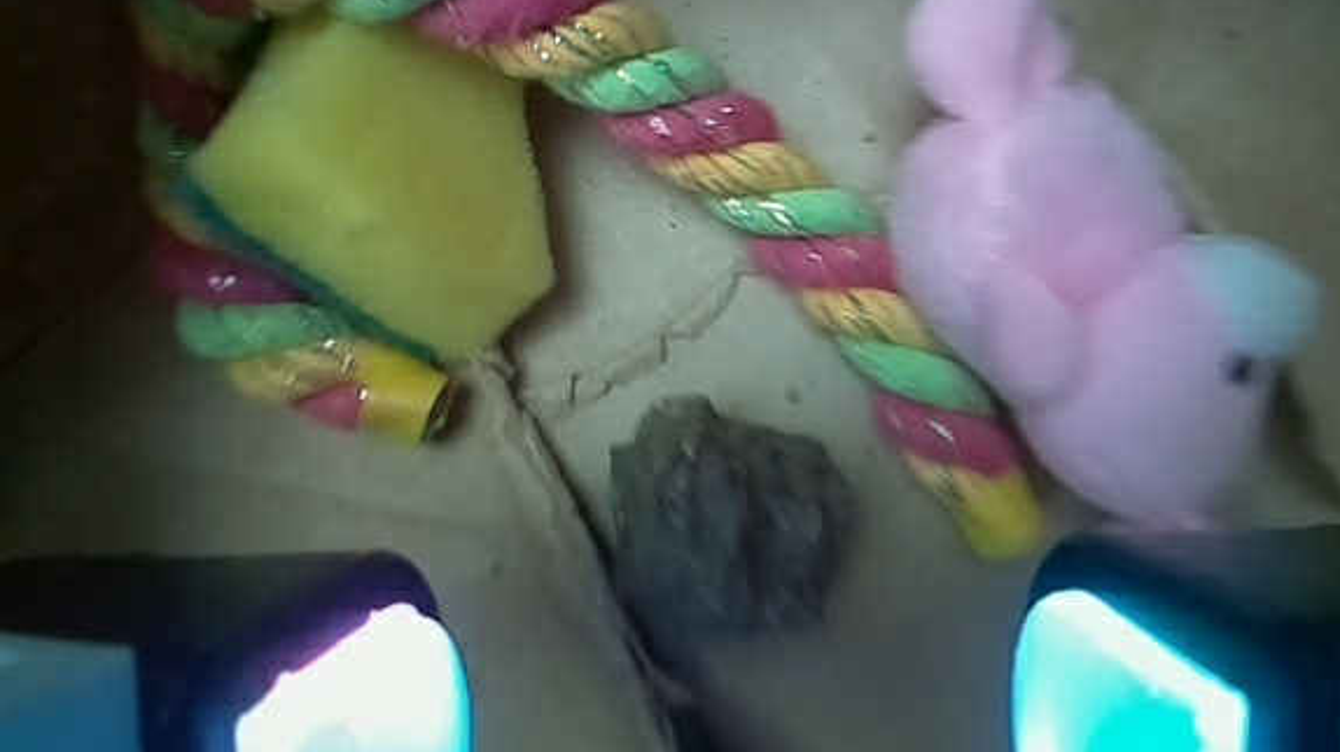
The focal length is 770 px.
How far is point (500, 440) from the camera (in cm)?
13.1
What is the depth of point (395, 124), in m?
0.098
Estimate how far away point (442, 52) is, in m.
0.101
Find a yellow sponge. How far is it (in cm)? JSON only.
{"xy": [370, 159], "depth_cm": 9.7}
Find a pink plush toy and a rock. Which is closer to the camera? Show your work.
Pink plush toy: at (1133, 337), depth: about 9.5 cm
Rock: at (734, 512), depth: about 12.1 cm
Comparison: 9.5 < 12.1
Closer to the camera: pink plush toy
